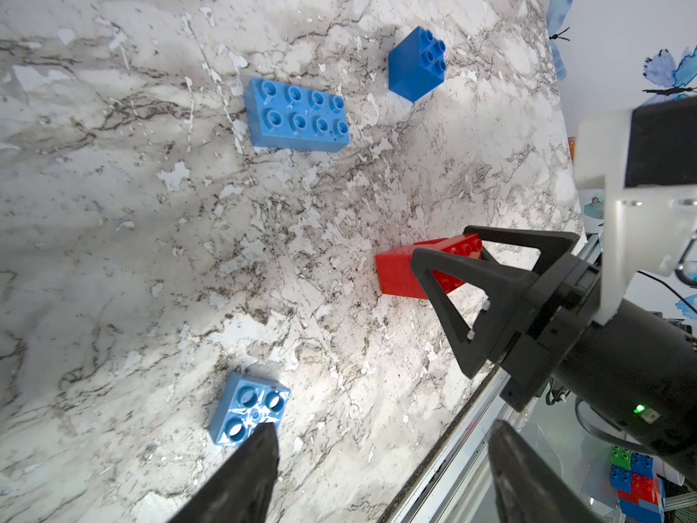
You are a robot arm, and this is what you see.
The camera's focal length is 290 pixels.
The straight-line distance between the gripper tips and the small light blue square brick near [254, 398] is 10.1 cm.
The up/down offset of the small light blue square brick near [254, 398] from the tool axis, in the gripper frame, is 4.9 cm down.
